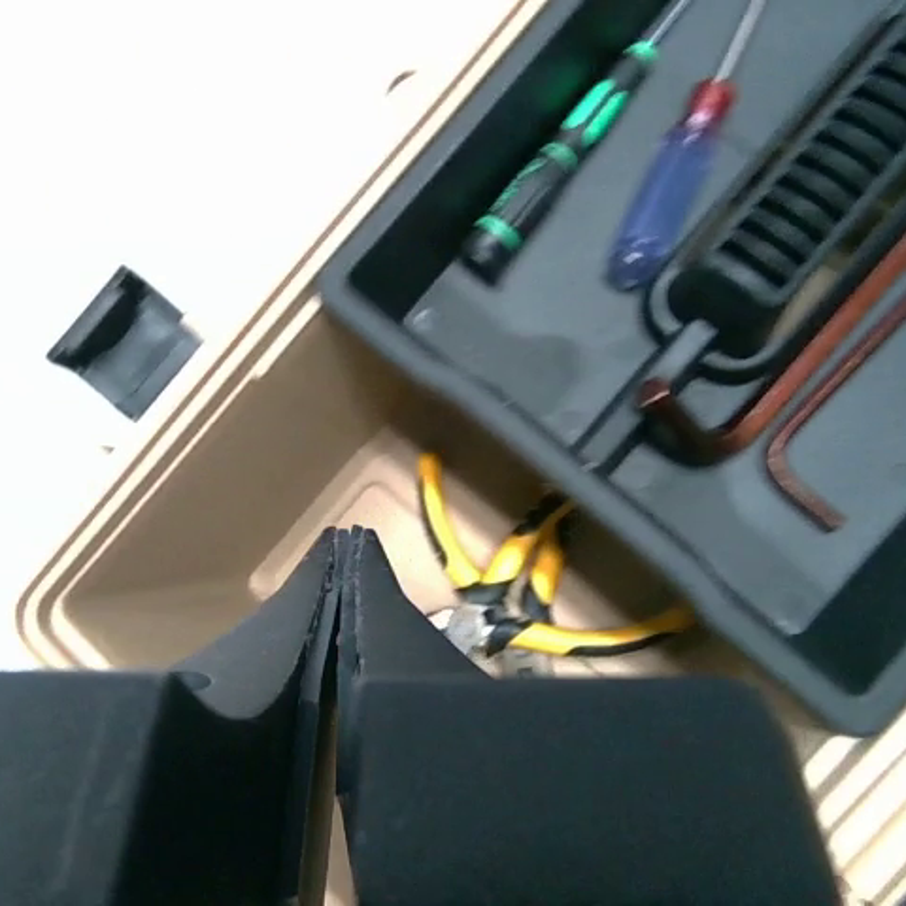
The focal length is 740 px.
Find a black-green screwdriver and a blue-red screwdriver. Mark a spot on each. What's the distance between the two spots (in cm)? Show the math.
Black-green screwdriver: at (518, 212), depth ≈ 25.6 cm
Blue-red screwdriver: at (659, 208), depth ≈ 25.1 cm
Offset across the image ≈ 4.8 cm
Depth offset = 25.6 − 25.1 = 0.5 cm
Total distance = √(offset across the image² + depth offset²) = √(4.8² + 0.5²) = 4.8 cm
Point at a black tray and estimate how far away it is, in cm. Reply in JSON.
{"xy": [848, 614], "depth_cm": 22.0}
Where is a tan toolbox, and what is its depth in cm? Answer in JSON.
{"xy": [287, 435], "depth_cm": 30.1}
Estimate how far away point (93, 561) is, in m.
0.25
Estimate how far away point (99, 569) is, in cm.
25.6
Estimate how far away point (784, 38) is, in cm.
25.4
